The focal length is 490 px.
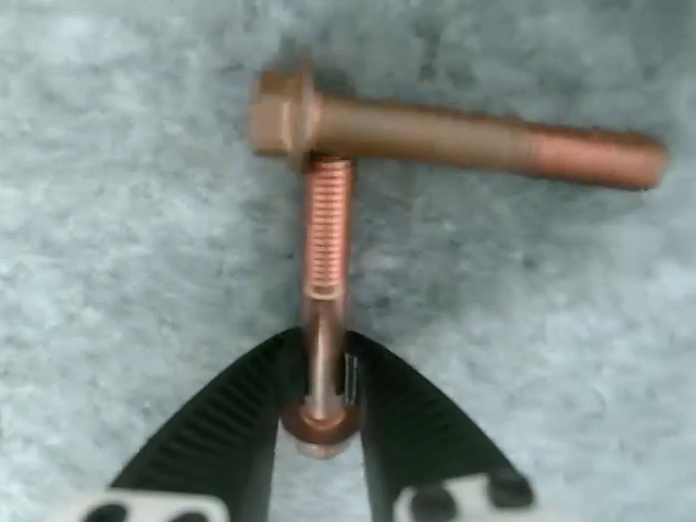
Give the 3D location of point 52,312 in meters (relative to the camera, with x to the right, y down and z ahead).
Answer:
(-0.076, 0.013, 0.128)

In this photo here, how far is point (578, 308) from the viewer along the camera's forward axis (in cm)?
12.0

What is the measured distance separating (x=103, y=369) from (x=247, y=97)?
8.8 centimetres

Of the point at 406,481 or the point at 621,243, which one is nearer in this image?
the point at 406,481

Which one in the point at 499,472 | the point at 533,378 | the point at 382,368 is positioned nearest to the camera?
the point at 499,472

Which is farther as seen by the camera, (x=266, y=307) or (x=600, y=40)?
(x=266, y=307)

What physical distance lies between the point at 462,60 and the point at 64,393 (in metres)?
0.138

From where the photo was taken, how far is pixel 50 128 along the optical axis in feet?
0.337

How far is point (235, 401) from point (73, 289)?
2.20 inches

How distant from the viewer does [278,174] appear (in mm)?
105

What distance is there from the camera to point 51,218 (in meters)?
0.114

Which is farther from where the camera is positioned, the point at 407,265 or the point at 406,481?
the point at 407,265

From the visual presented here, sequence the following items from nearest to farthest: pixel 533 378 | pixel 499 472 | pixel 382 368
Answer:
pixel 499 472 → pixel 382 368 → pixel 533 378

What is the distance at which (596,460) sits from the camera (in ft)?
0.483

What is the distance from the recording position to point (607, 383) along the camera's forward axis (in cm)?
13.2

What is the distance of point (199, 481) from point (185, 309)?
5.4 cm

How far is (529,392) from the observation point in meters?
0.135

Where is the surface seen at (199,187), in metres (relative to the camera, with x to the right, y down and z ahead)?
(-0.032, -0.016, 0.108)

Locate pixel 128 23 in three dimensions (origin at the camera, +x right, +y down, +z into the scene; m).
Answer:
(-0.041, -0.044, 0.092)

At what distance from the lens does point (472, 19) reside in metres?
0.089

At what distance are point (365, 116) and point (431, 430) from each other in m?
0.057

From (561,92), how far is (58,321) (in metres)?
0.131

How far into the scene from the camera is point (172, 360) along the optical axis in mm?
134
